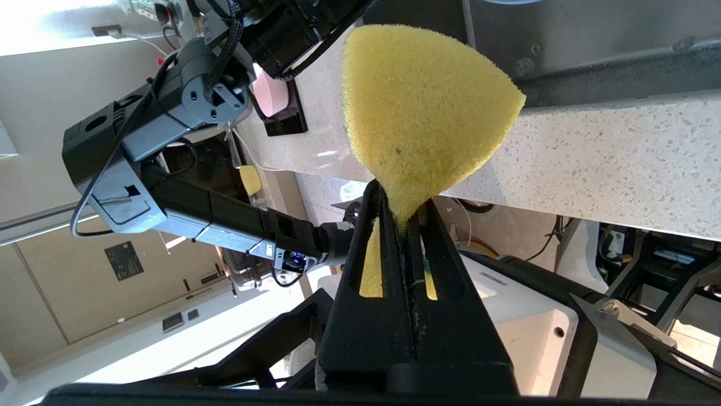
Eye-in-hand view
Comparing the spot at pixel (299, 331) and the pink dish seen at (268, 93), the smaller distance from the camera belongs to the spot at pixel (299, 331).
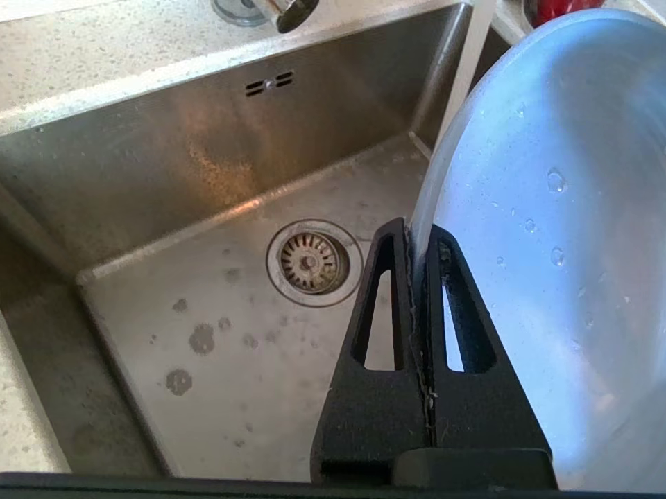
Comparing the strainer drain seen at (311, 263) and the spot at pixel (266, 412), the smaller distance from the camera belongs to the spot at pixel (266, 412).
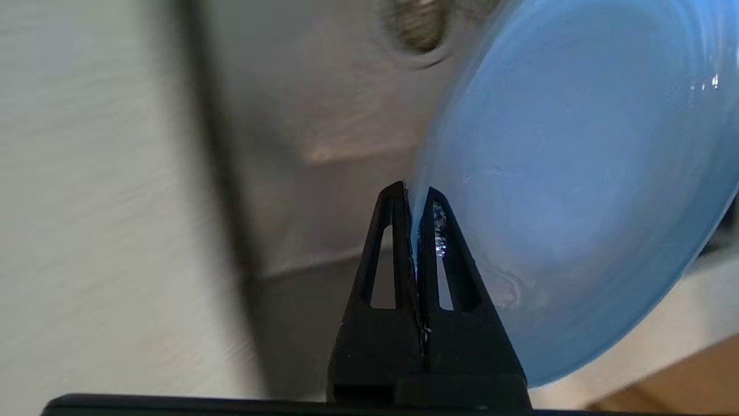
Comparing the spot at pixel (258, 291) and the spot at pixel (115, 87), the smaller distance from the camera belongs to the spot at pixel (115, 87).
